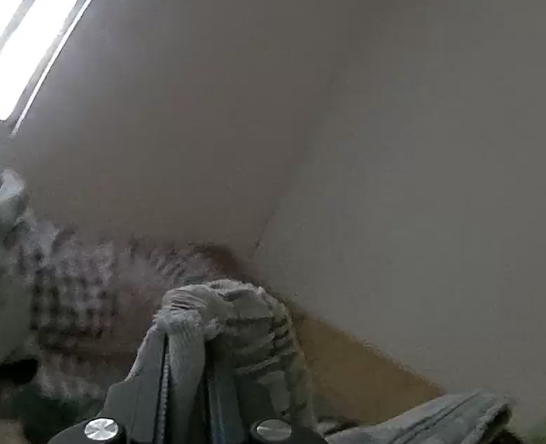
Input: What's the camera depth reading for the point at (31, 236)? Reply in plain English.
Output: I'd estimate 1.03 m.
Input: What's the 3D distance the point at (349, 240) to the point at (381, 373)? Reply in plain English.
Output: Approximately 0.54 m.
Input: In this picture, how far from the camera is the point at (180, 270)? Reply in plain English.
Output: I'd estimate 1.40 m.
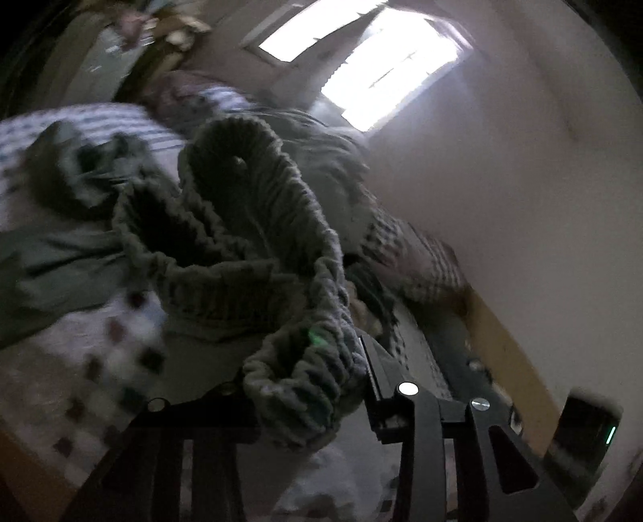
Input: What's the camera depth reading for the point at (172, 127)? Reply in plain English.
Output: I'd estimate 0.59 m.
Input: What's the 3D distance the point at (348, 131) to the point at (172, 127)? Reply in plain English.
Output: Approximately 0.60 m.
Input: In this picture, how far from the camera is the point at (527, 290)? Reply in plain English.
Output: I'd estimate 1.09 m.
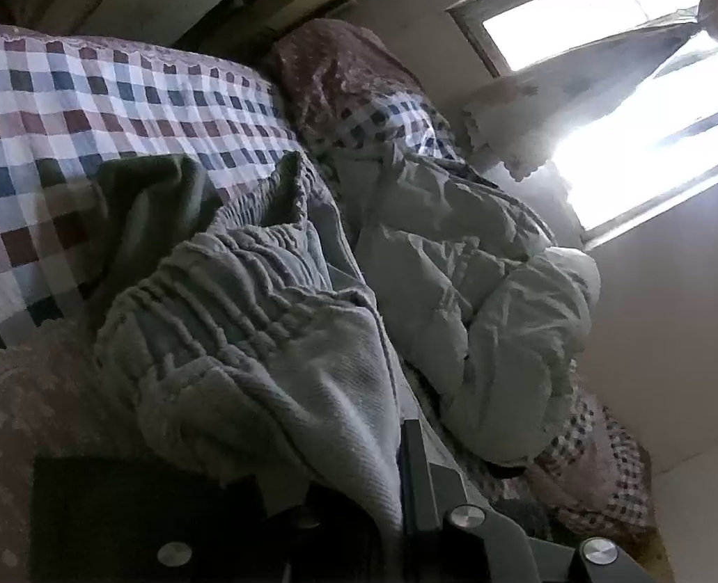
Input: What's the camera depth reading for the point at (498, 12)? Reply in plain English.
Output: I'd estimate 1.20 m.
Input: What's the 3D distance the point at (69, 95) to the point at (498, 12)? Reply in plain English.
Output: Approximately 1.41 m.
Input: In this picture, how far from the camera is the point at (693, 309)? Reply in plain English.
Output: I'd estimate 1.28 m.
